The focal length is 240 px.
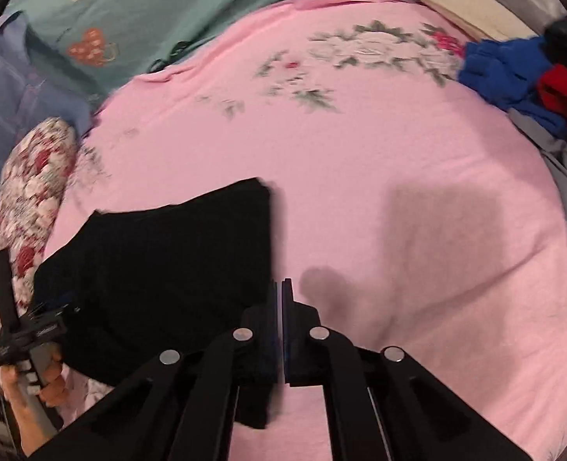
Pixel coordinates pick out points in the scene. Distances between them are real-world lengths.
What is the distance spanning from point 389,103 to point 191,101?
29.3 cm

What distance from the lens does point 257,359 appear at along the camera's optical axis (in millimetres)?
72

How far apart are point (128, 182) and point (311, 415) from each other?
36.9 centimetres

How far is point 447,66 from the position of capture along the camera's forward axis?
0.645 ft

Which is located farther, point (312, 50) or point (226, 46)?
point (226, 46)

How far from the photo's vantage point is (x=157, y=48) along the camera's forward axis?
407 millimetres

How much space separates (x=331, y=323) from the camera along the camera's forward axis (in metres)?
0.140

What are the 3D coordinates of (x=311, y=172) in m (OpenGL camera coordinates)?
(0.023, 0.049, -0.197)

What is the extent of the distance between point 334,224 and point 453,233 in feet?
0.285

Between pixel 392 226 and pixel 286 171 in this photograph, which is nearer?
pixel 392 226

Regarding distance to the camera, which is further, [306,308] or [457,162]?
[457,162]

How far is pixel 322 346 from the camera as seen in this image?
0.236 feet

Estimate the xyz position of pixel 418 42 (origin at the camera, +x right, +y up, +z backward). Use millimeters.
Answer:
(198, 272, -226)

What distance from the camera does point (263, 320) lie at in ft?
0.295

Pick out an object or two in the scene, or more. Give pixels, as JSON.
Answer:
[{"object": "teal patterned sheet", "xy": [127, 18]}, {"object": "pants", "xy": [166, 267]}]

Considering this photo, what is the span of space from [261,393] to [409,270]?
120 mm

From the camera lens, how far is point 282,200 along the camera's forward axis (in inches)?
7.64

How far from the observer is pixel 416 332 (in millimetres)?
117
